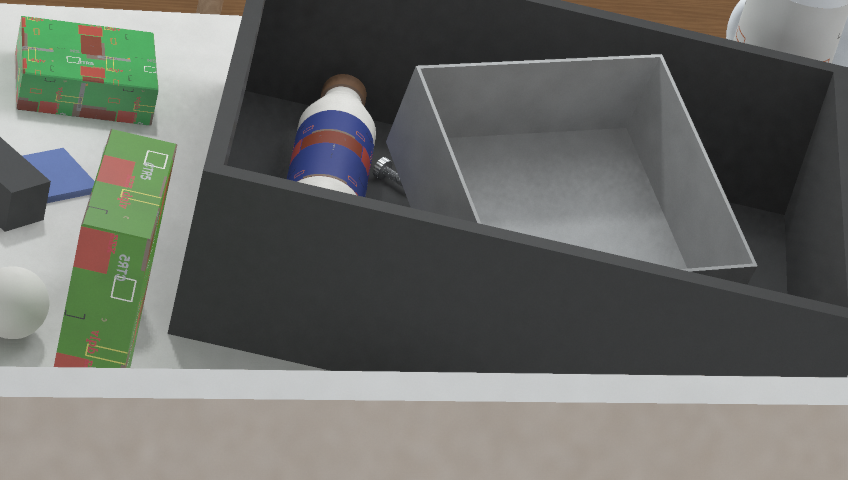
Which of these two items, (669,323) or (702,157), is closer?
(669,323)

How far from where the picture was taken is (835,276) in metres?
1.943

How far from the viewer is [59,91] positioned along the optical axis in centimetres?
207.5

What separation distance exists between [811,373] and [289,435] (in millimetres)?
615

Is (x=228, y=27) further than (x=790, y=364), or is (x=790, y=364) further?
(x=228, y=27)

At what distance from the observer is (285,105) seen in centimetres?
215.1

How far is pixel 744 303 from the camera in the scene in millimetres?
1871

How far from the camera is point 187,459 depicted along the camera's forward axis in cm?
134.5

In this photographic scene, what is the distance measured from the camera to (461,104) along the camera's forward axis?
204.4 cm

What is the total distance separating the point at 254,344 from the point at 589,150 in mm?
304

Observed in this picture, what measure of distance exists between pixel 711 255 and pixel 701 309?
0.489 ft

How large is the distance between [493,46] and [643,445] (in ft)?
2.453

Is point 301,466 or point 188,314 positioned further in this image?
point 188,314

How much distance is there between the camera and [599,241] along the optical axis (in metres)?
2.046

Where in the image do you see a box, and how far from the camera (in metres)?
[115, 253], 1.688 metres

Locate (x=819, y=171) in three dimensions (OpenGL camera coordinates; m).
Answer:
(0.259, 0.045, -2.081)

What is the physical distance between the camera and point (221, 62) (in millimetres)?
2184

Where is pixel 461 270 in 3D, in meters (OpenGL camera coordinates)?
(0.022, -0.018, -1.874)
